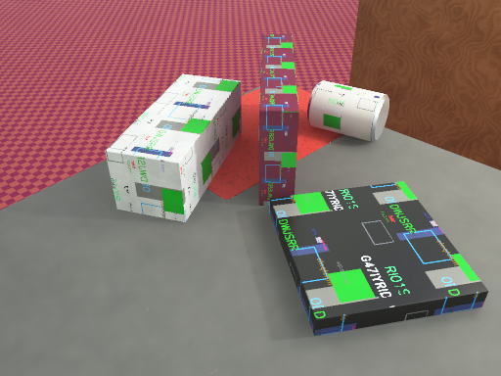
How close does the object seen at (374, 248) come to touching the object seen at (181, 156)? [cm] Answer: 9.6 cm
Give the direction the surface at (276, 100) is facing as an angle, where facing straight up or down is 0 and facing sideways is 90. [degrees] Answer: 0 degrees
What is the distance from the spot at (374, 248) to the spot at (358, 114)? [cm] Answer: 26.0 cm
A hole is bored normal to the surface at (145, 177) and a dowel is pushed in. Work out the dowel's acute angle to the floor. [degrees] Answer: 0 degrees
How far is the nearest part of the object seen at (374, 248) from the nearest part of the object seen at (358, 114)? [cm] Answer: 11.8 cm
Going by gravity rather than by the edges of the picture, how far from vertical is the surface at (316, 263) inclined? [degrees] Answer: 90 degrees
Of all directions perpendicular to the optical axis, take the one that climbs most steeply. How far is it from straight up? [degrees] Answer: 36 degrees
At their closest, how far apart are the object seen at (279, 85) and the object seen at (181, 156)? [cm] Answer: 3.2 cm
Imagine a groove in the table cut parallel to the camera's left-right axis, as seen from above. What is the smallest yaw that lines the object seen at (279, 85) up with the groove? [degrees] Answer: 88 degrees
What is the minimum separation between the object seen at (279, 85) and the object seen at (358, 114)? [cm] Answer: 2.6 cm
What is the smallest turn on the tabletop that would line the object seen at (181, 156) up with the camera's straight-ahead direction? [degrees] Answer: 17 degrees
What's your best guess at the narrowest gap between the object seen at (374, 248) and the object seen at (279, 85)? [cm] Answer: 0.7 cm
